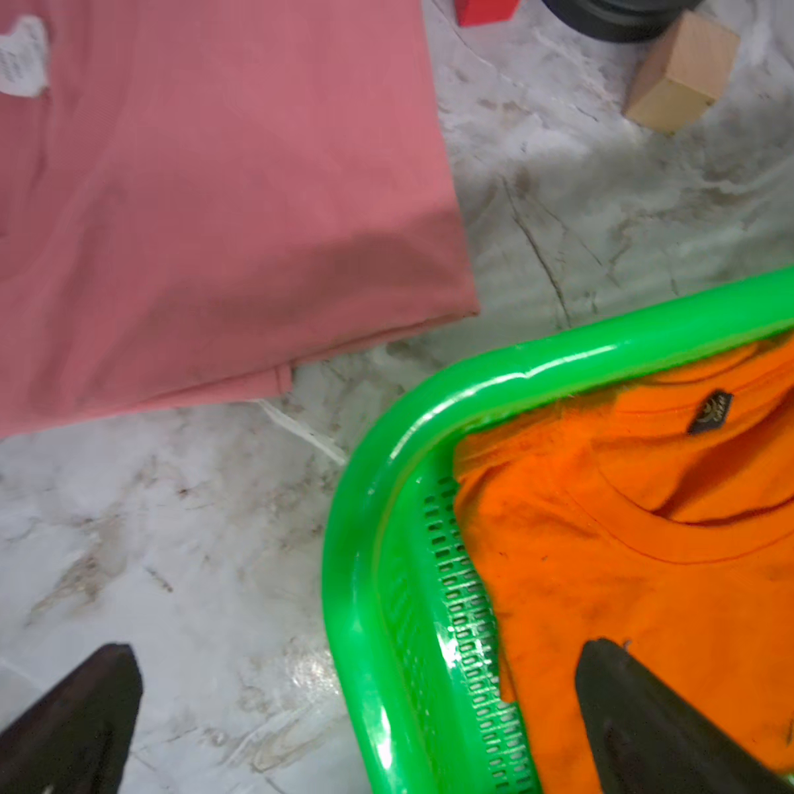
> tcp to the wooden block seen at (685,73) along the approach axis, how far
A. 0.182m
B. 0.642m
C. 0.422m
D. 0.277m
A
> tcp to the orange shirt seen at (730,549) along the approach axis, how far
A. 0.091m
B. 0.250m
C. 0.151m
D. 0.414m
A
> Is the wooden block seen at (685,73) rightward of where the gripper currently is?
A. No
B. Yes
B
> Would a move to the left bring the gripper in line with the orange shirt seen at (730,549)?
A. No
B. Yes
A
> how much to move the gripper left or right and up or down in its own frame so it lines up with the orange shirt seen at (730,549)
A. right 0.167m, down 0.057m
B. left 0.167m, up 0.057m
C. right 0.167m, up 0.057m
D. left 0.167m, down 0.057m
A
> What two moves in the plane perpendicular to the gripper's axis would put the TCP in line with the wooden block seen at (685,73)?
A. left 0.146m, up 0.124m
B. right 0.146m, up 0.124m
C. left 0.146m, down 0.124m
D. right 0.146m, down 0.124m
B
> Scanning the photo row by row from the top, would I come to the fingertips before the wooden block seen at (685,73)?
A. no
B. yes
A
